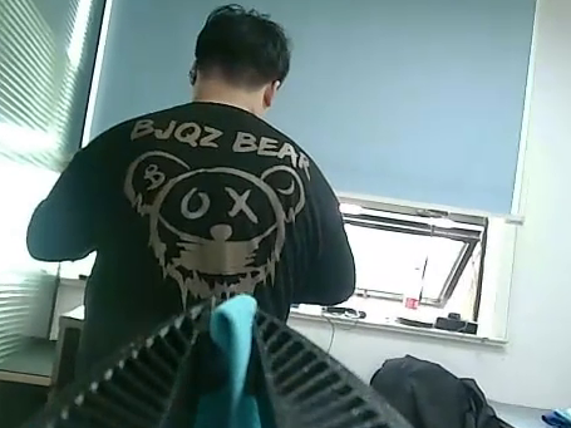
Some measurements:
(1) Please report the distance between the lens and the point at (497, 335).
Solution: roughly 2.22m
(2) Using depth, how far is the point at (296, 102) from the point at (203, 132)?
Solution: roughly 1.24m
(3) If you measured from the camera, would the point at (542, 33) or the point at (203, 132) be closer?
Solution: the point at (203, 132)
